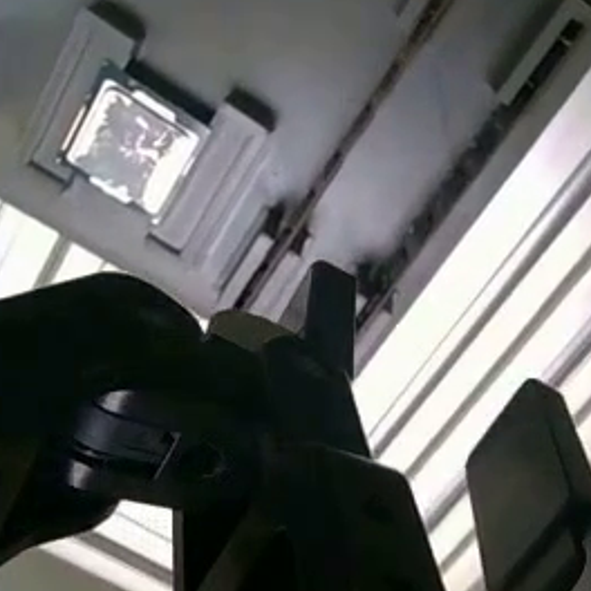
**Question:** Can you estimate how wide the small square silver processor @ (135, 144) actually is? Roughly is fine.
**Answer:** I'd estimate 0.04 metres.

